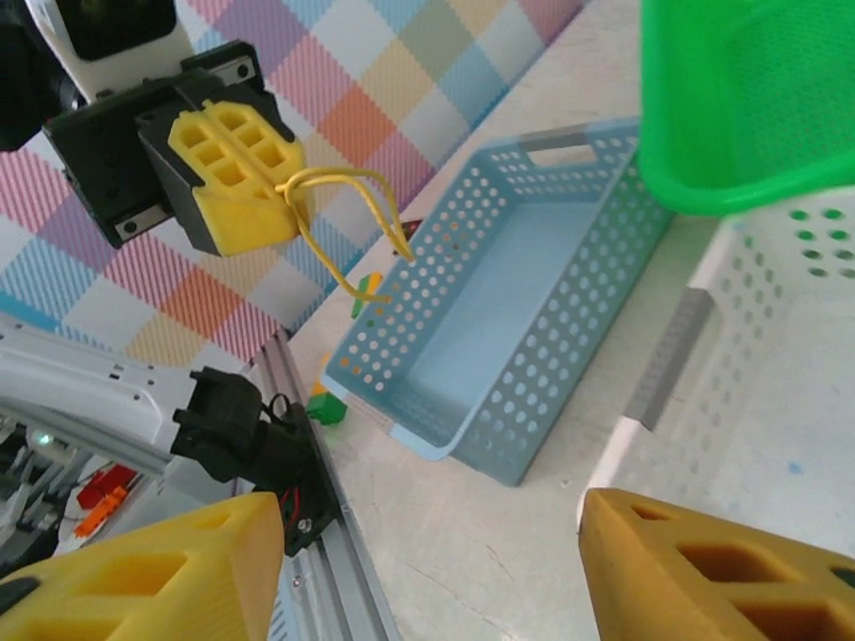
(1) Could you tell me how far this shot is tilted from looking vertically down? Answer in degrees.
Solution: ~56°
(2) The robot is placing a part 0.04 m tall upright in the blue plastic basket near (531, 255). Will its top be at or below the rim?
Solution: yes
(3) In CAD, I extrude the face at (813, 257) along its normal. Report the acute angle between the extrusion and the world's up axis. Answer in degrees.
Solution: ~87°
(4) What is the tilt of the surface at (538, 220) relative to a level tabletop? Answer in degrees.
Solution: ~1°
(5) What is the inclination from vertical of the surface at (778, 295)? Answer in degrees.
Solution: ~5°
